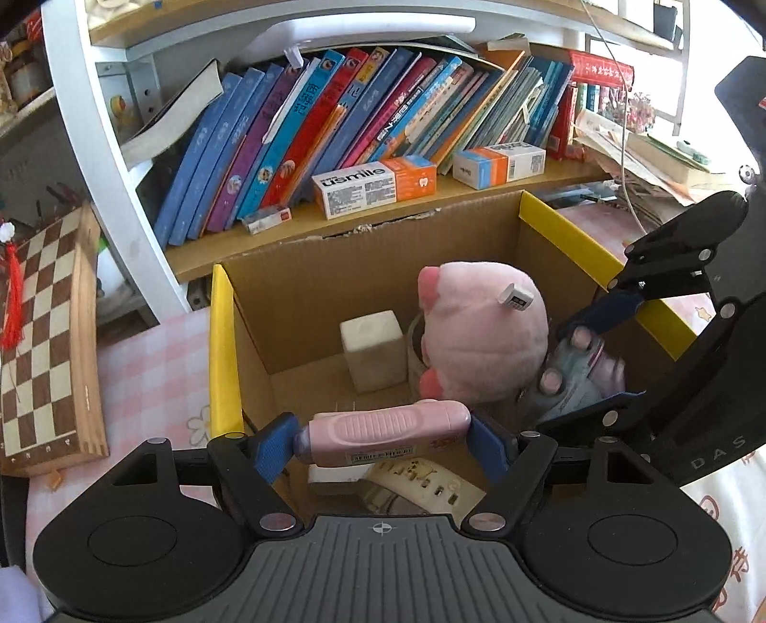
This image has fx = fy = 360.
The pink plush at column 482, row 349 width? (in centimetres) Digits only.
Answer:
6.6
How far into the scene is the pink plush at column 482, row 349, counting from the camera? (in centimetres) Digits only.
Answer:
17.1
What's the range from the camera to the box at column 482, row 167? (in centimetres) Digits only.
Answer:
41.0
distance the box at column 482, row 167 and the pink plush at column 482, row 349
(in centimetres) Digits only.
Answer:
33.2
